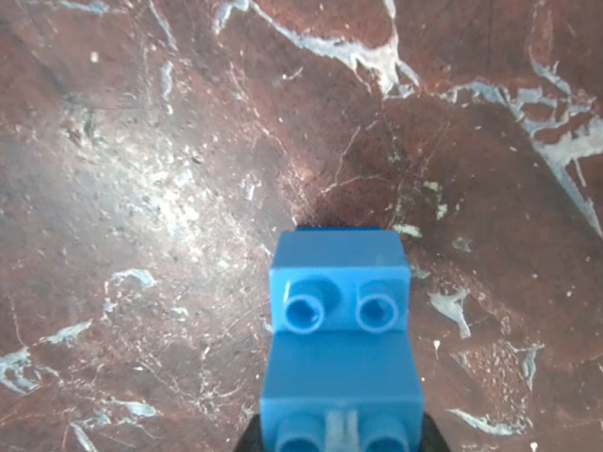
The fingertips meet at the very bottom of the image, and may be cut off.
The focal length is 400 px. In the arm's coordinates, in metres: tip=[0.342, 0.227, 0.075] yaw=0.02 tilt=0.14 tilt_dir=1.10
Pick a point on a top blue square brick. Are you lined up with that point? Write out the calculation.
Top blue square brick: pixel (343, 380)
Going straight down, the gripper lands at: (341, 433)
Gap right in the image ≈ -0.001 m
Gap up in the image ≈ 0.023 m
Image right, in the arm's axes = (cos(yaw), sin(yaw)) = (cos(0.02), sin(0.02)) = (1.000, 0.020)
Image up, in the arm's axes = (-sin(yaw), cos(yaw)) = (-0.020, 1.000)
Move = gap right · image right + gap up · image up = -0.001 · (1.000, 0.020) + 0.023 · (-0.020, 1.000) = (-0.001, 0.023) m
Target = tip + move = (0.342, 0.227) + (-0.001, 0.023) = (0.341, 0.250) m
Length of the move = √((-0.001)² + 0.023²) = 0.023 m
Lined up (within 0.02 m)? 0.023 ≥ 0.02, so no
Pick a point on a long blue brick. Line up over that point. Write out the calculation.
Long blue brick: pixel (341, 281)
Going straight down, the gripper lands at: (341, 433)
Gap right in the image ≈ 0.000 m
Gap up in the image ≈ 0.035 m
Image right, in the arm's axes = (cos(yaw), sin(yaw)) = (cos(0.02), sin(0.02)) = (1.000, 0.020)
Image up, in the arm's axes = (-sin(yaw), cos(yaw)) = (-0.020, 1.000)
Move = gap right · image right + gap up · image up = 0.000 · (1.000, 0.020) + 0.035 · (-0.020, 1.000) = (-0.001, 0.035) m
Target = tip + move = (0.342, 0.227) + (-0.001, 0.035) = (0.341, 0.262) m
Length of the move = √((-0.001)² + 0.035²) = 0.035 m
Lined up before moving (within 0.02 m)? 0.035 ≥ 0.02, so no
